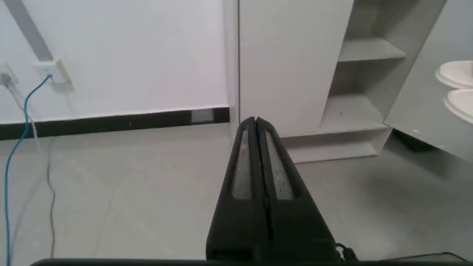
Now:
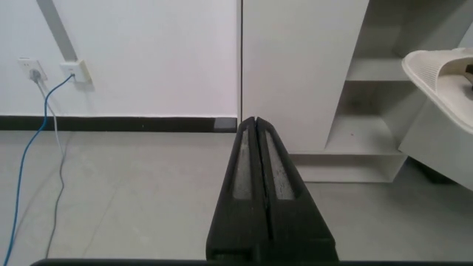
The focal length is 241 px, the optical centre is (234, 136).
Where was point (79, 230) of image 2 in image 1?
[81, 237]
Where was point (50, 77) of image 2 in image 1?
[22, 79]
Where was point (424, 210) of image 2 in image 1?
[408, 176]
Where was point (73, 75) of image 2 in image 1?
[50, 76]
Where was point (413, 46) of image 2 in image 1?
[391, 25]
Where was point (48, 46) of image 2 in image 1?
[17, 46]
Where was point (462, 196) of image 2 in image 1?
[438, 160]
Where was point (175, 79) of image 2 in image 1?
[161, 72]
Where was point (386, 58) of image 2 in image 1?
[367, 38]
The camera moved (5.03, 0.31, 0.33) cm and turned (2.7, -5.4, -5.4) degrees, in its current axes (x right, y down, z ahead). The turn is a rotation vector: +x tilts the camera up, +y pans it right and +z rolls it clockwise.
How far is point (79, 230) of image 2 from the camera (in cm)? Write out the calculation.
Same point in image 1: (81, 237)
Lens distortion: small
Corrected for the turn = (81, 237) rotated by (-2.7, 5.4, 5.4) degrees = (100, 231)
Parallax in x = 100 - 79 = 21 px
Pixels from centre = 100 - 234 = -134 px
Depth = (focal length * move right - pixels from centre * move ahead) / parallax = (241 * 5.03 - (-134) * 0.33) / 21 = (1212.23 - (-44.22)) / 21 = 1256.45 / 21 = 59.8 cm
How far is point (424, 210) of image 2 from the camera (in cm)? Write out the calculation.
Same point in image 1: (408, 176)
Lens distortion: small
Corrected for the turn = (408, 176) rotated by (-2.7, 5.4, 5.4) degrees = (442, 210)
Parallax in x = 442 - 424 = 18 px
Pixels from centre = 442 - 234 = 208 px
Depth = (focal length * move right - pixels from centre * move ahead) / parallax = (241 * 5.03 - 208 * 0.33) / 18 = (1212.23 - 68.64) / 18 = 1143.59 / 18 = 63.5 cm
